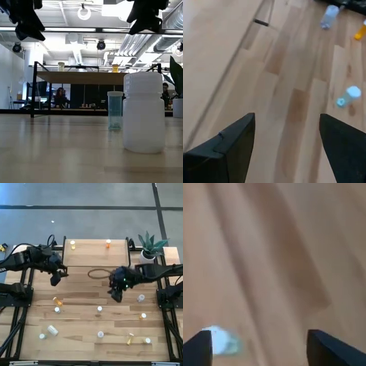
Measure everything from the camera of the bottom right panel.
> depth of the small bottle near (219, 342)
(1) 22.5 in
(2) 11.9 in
2
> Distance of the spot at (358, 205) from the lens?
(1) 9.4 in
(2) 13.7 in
2
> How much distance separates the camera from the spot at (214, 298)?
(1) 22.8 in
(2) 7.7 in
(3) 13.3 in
3
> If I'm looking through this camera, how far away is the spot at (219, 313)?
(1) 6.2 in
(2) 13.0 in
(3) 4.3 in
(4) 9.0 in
2
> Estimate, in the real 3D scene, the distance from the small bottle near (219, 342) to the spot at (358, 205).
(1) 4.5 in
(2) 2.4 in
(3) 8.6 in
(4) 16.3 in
3
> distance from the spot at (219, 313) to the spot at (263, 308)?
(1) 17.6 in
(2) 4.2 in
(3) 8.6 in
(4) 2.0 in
4
